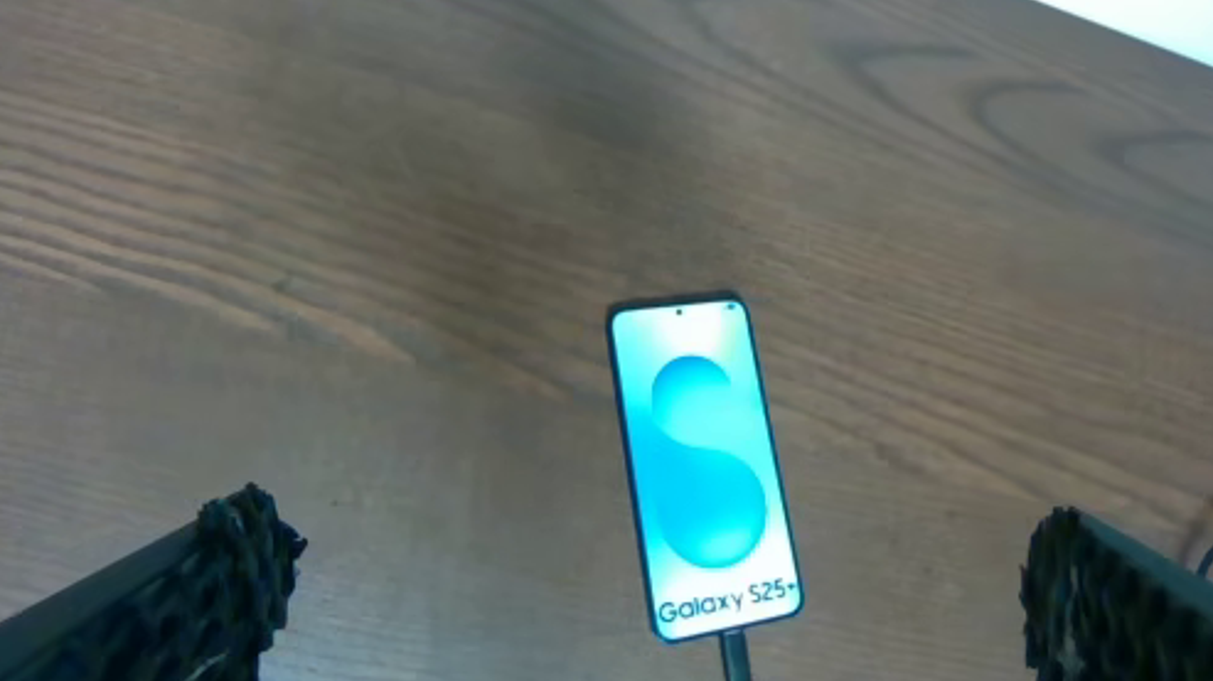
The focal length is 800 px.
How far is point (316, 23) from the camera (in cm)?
41.3
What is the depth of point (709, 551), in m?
0.38
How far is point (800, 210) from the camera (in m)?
0.46
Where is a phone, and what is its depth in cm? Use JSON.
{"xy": [714, 534], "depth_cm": 37.9}
